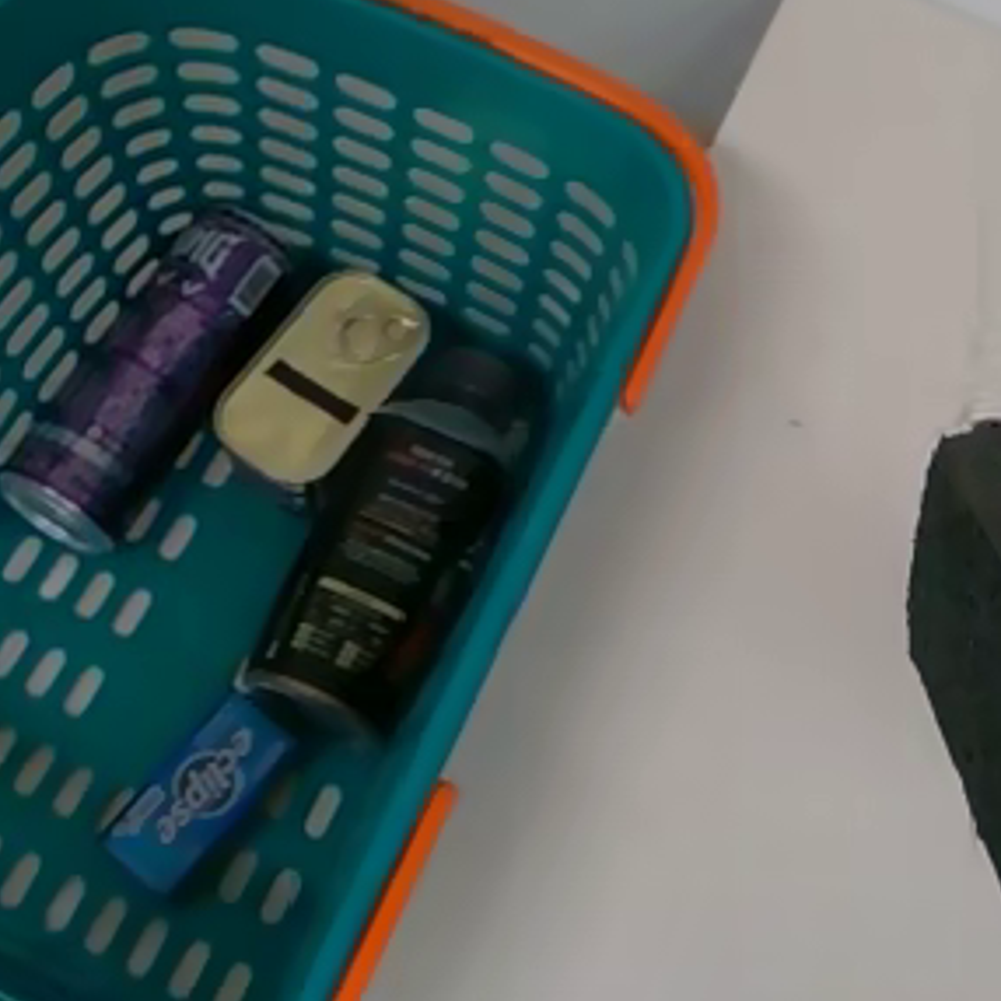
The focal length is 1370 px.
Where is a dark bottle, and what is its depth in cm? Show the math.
Position in the image: (425, 484)
Edges: (314, 716), (486, 356)
Size in the image = √((486 − 314)² + (716 − 356)²) = 399 px
Physical size ≈ 16.8 cm
Depth = focal length × physical size ÷ size in the image = 1370 × 16.8 ÷ 399 = 57.7 cm
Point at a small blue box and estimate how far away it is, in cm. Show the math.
Position in the image: (201, 792)
Edges: (130, 867), (269, 719)
Size in the image = √((269 − 130)² + (867 − 719)²) = 203 px
Physical size ≈ 7.3 cm
Depth = focal length × physical size ÷ size in the image = 1370 × 7.3 ÷ 203 = 49.3 cm
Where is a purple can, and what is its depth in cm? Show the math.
Position in the image: (145, 390)
Edges: (41, 531), (256, 225)
Size in the image = √((256 − 41)² + (531 − 225)²) = 374 px
Physical size ≈ 15.8 cm
Depth = focal length × physical size ÷ size in the image = 1370 × 15.8 ÷ 374 = 57.9 cm
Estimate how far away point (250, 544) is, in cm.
59.5
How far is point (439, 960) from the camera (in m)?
0.398
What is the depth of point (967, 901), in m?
0.420
